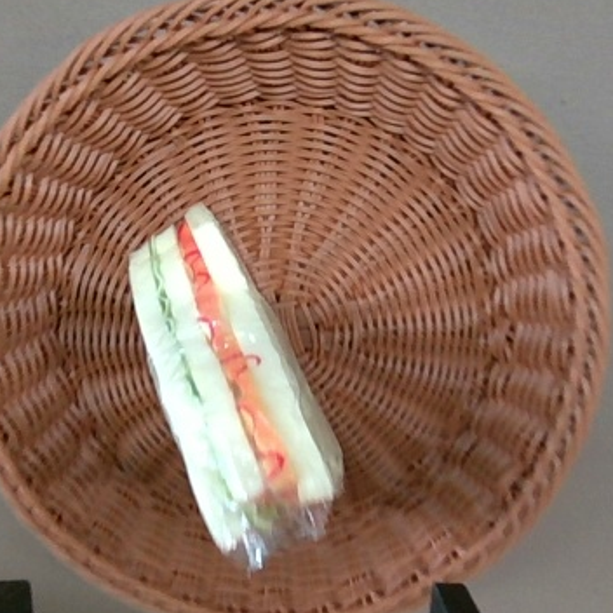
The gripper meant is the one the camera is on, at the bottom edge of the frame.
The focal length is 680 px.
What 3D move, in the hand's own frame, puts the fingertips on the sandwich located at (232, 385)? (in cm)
Shift 0.8 centimetres left, 3.2 centimetres up and 10.7 centimetres forward.
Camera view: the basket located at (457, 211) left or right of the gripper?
It's right for the basket located at (457, 211).
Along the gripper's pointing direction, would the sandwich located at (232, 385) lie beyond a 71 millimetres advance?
Yes.
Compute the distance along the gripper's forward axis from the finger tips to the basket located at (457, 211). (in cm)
18.6 centimetres in the pointing direction.
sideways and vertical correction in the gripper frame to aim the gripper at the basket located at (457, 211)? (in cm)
The sideways and vertical offset from the gripper's axis to the basket located at (457, 211) is 9.6 centimetres right and 10.4 centimetres up.
